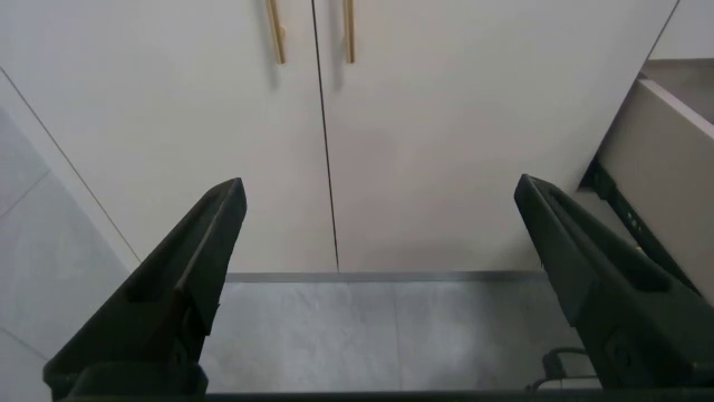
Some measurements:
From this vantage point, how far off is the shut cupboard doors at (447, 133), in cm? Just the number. 47.4
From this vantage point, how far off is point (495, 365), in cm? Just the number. 66.9
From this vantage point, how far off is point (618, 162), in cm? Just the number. 51.1
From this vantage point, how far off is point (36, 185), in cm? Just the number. 48.2
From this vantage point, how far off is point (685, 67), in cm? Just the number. 43.4
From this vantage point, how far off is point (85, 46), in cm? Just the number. 40.0
